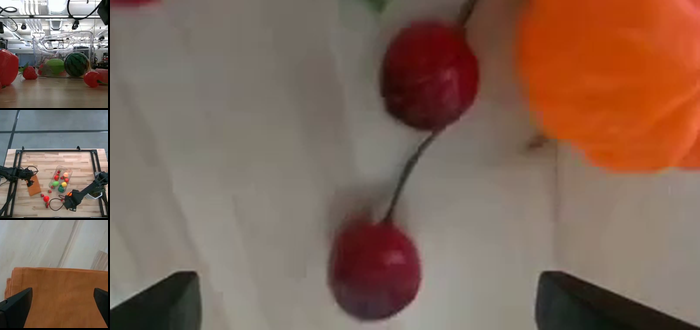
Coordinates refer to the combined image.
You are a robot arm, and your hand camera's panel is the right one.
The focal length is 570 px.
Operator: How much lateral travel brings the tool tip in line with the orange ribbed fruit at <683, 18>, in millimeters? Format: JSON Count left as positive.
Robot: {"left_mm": -42}
